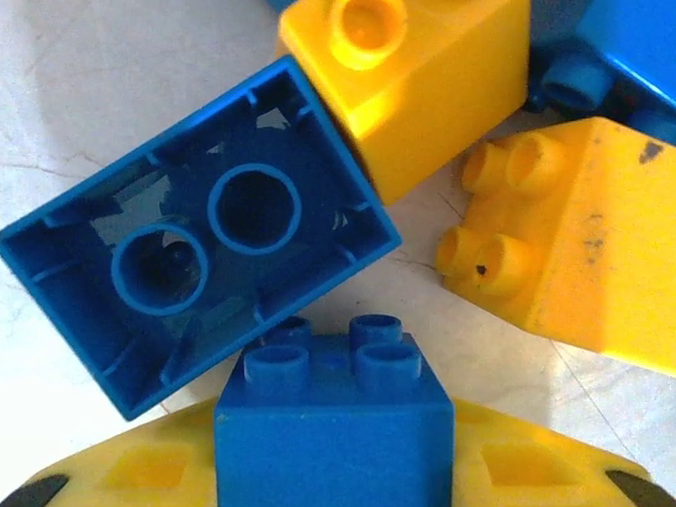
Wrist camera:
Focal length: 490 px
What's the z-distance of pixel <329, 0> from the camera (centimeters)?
I'd estimate 6.0 cm.
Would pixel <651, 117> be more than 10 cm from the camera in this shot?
Nope
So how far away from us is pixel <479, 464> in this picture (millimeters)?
That's 67 mm.
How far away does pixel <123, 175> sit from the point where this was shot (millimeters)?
Looks like 71 mm.
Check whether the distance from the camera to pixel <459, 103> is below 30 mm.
Nope
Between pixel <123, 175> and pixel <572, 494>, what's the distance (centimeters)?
Straight line: 7.3 cm.
